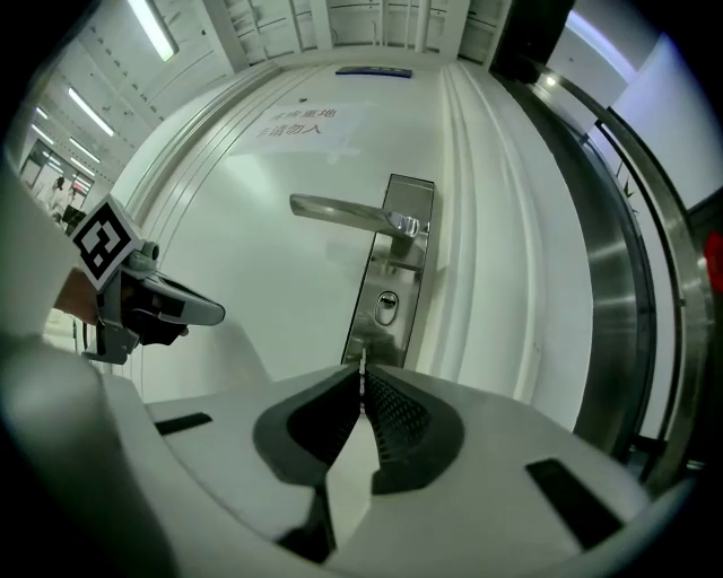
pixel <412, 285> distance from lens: 7.5 in.
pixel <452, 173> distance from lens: 8.2 in.
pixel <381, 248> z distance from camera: 8.0 in.
